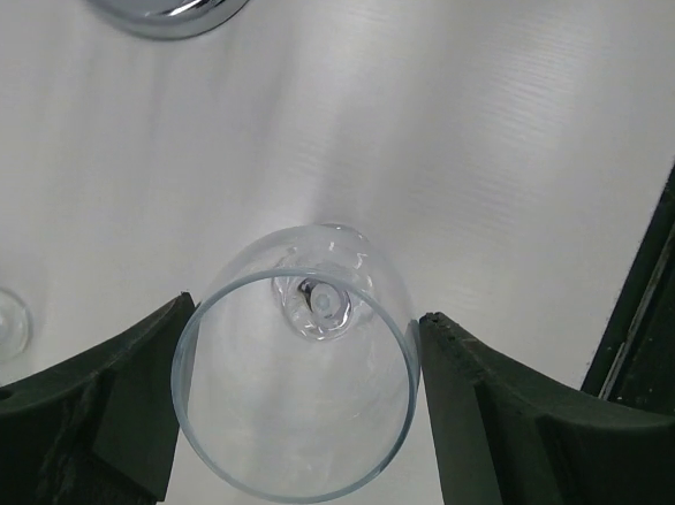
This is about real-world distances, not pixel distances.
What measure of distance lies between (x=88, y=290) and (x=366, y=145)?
22.5 centimetres

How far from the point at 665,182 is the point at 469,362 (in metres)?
0.286

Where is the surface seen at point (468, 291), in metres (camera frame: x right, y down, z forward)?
(0.091, 0.027, 0.312)

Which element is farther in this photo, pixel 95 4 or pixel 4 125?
pixel 4 125

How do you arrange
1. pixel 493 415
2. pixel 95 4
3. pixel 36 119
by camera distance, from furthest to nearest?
1. pixel 36 119
2. pixel 95 4
3. pixel 493 415

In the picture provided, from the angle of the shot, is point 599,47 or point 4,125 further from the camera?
point 4,125

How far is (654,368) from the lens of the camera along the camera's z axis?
31.3 cm

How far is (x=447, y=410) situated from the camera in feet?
0.357

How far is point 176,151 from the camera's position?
1.021ft

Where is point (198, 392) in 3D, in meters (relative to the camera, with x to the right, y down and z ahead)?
(-0.037, 0.038, 0.119)

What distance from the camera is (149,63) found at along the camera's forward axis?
30.6 cm

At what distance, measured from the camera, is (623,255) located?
30.5cm

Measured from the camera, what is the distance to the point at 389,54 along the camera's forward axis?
0.298m

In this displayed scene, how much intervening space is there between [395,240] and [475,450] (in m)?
0.228

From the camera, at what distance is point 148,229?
31.8 cm

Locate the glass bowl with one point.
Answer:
(294, 434)

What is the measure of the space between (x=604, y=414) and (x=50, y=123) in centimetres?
36.3

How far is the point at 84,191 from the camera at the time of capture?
31.7cm
